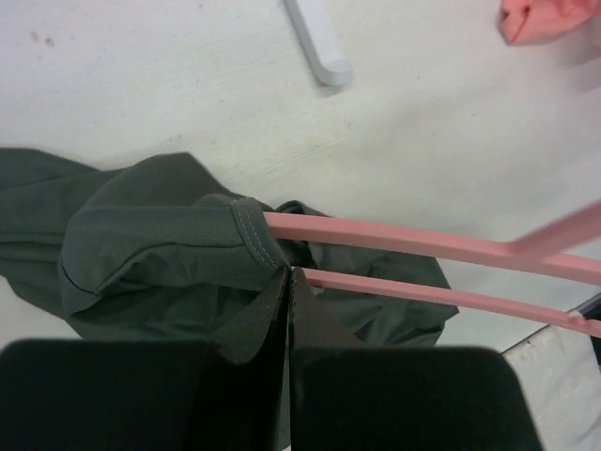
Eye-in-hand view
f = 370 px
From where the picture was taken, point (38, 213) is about 0.277 m away.
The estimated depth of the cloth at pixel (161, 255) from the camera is 0.156 m.
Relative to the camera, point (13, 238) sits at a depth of 0.275 m.
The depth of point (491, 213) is 0.431 m.
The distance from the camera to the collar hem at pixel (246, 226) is 0.148 m.
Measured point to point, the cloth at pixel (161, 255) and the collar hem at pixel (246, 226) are 0.040 m apart.
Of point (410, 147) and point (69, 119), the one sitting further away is point (410, 147).
